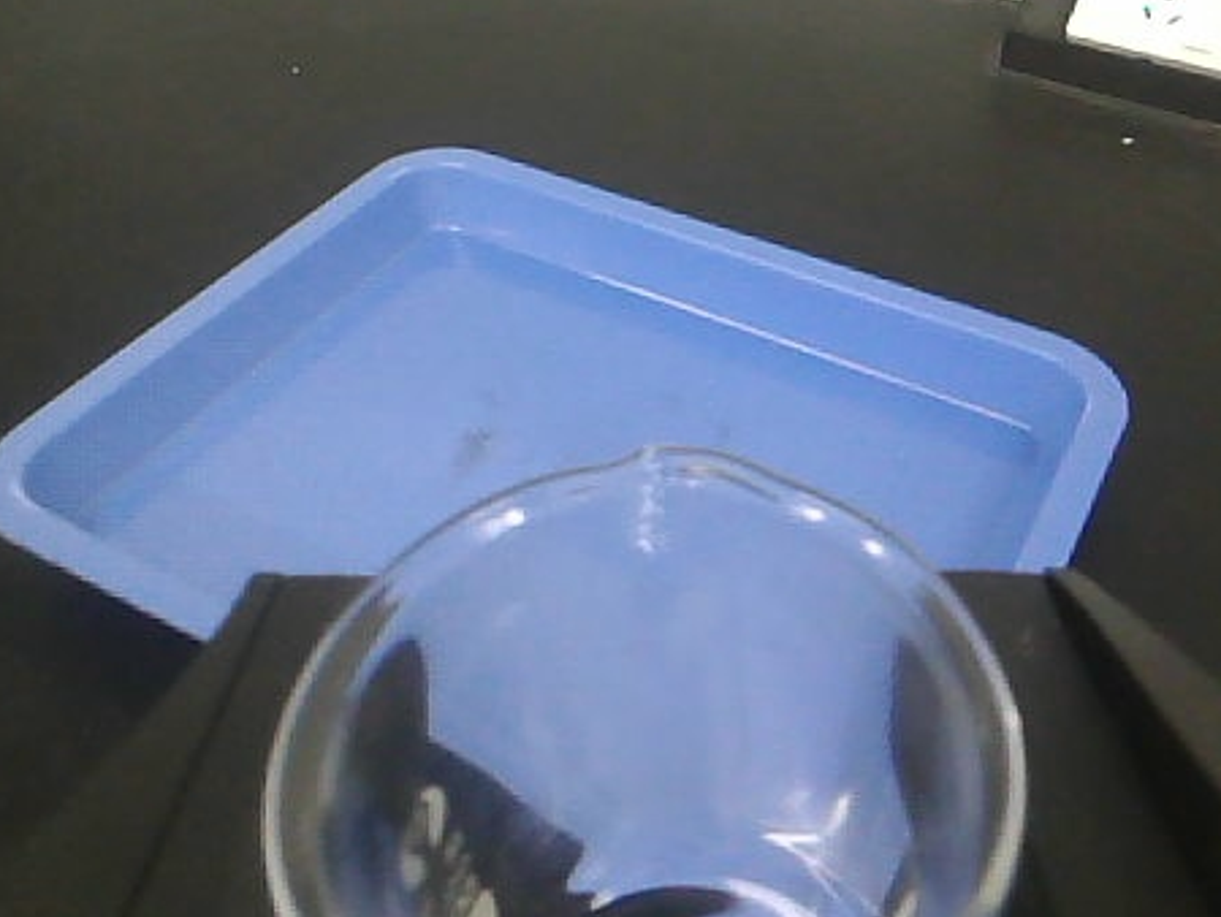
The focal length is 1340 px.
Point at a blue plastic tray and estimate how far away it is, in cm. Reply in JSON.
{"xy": [481, 324], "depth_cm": 54.5}
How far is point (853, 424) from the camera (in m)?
0.50
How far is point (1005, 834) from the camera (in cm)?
8.4
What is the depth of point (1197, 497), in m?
0.48
